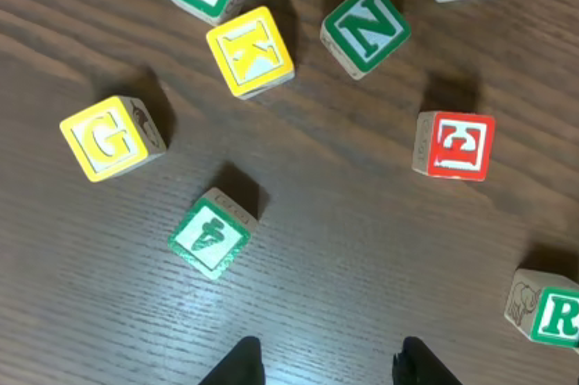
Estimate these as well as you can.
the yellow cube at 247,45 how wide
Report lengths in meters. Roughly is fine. 0.03 meters
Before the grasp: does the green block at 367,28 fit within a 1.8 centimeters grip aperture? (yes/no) no
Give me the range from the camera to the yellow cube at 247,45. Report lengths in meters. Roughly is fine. 0.20 meters
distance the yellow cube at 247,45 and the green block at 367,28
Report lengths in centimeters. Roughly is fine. 5 centimeters
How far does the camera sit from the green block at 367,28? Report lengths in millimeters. 198 millimeters
